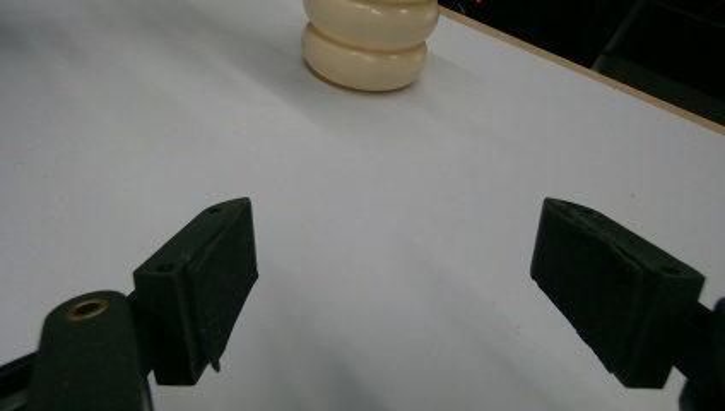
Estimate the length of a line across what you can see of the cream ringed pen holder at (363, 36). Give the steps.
Actual span ≈ 9.2 cm
Edges: (303, 45), (424, 45)
Span in pixels = 424 - 303 = 121 px
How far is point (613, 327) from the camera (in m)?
0.076
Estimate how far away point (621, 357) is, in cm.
7.4
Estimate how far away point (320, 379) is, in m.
0.135
